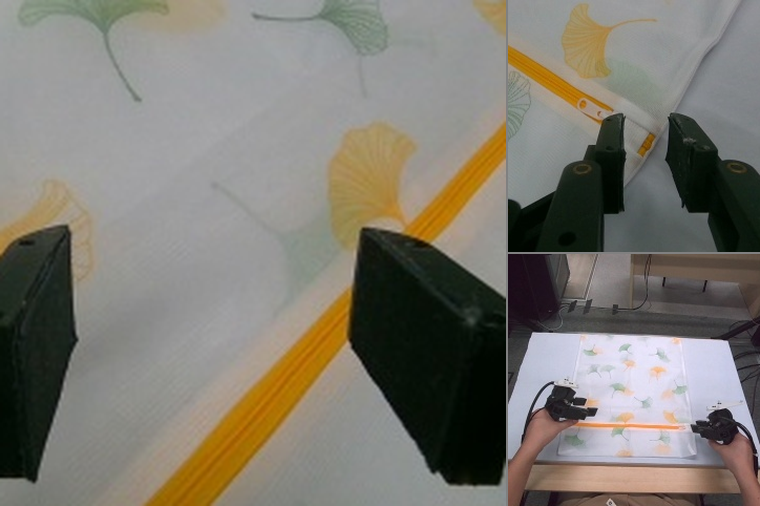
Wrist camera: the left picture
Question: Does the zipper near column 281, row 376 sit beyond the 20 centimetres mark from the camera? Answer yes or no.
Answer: No.

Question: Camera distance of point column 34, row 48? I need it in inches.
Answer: I'd estimate 7 inches.

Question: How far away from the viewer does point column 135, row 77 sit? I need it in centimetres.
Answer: 19 centimetres from the camera.

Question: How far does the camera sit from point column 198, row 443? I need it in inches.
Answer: Somewhere near 6 inches.

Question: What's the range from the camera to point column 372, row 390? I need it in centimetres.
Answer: I'd say 18 centimetres.

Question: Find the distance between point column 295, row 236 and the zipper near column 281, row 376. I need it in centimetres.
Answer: It comes to 5 centimetres.

